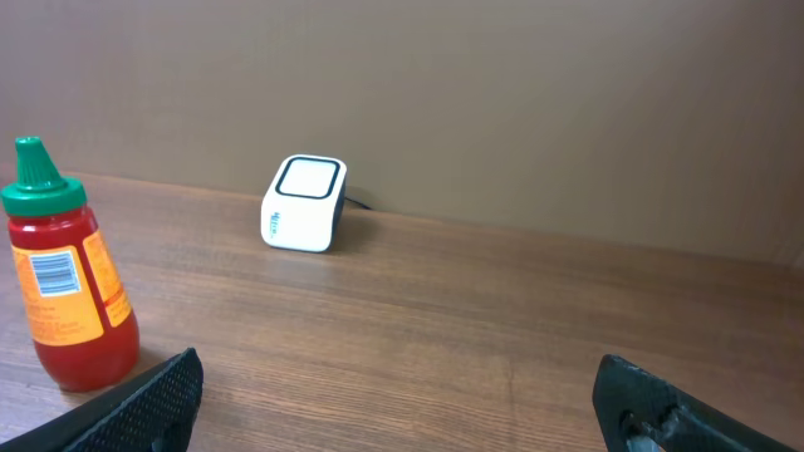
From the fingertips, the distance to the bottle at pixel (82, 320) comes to twenty-eight centimetres.
